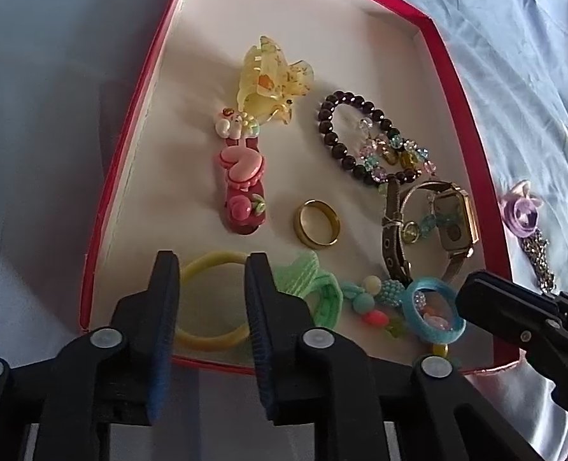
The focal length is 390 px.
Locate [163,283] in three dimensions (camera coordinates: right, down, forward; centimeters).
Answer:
(-3.1, 1.4, 9.9)

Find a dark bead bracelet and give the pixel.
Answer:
(349, 127)

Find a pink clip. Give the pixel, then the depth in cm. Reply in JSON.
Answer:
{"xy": [242, 183], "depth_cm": 15.7}

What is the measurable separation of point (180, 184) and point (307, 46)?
14.0 cm

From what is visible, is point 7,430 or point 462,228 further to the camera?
point 462,228

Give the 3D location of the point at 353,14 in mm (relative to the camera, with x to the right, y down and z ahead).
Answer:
(63, -168, 279)

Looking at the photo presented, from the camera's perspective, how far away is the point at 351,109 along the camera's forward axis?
8.99 inches

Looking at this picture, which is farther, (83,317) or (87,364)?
(83,317)

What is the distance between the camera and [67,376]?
64 millimetres

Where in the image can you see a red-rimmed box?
(137, 134)

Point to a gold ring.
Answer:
(318, 224)

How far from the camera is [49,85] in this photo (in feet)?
0.43

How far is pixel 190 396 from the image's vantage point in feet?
0.42

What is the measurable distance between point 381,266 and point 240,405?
0.10 meters

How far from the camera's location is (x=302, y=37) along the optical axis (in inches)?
9.28

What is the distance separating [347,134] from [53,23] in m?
0.17

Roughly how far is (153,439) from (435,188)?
0.18 meters

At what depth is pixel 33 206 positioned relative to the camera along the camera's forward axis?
0.386 feet

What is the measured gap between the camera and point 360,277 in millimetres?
182

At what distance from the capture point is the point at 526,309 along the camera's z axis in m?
0.14

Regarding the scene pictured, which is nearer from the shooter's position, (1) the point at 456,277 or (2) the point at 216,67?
(2) the point at 216,67

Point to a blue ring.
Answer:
(435, 309)
